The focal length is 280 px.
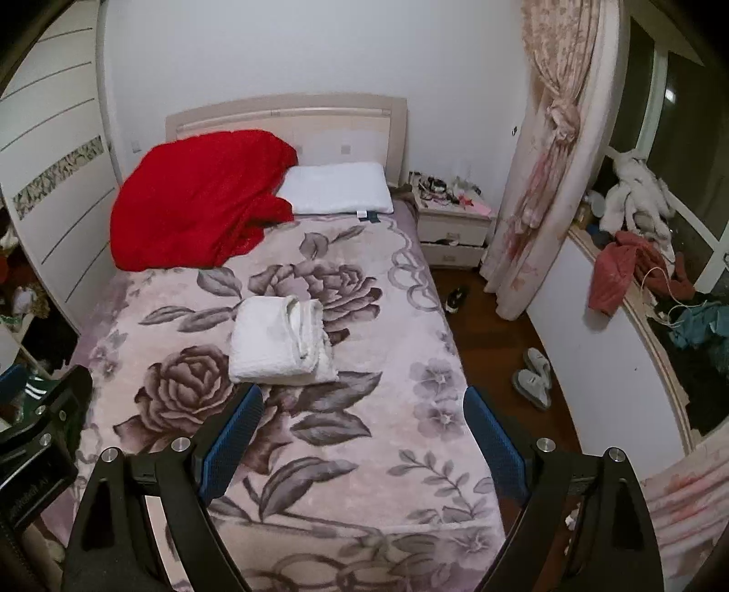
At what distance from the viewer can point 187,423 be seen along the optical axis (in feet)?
1.869

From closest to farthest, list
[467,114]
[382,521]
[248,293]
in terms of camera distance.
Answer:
[382,521], [248,293], [467,114]

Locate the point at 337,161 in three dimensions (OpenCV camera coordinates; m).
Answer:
(-0.122, -0.803, 1.368)

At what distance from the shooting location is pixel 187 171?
3.144ft

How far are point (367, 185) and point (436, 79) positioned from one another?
75.1 cm

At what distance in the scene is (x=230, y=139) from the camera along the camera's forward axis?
3.378ft

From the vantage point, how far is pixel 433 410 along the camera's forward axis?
25.77 inches

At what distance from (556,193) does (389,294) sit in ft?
2.861

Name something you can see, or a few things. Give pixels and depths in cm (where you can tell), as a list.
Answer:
- nightstand (456, 223): 142.3 cm
- window ledge (654, 343)

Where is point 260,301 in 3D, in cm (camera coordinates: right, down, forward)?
(-26.6, -2.7, 72.3)

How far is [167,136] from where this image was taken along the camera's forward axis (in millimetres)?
1121

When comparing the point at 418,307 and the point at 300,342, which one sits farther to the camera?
the point at 418,307

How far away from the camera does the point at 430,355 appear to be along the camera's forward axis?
77.0 cm

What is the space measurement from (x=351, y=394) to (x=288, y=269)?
0.521 meters

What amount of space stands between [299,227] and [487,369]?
1078mm

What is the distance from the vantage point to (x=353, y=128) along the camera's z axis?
124.7 cm

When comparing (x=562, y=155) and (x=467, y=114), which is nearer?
(x=562, y=155)

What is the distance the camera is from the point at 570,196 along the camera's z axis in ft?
2.865
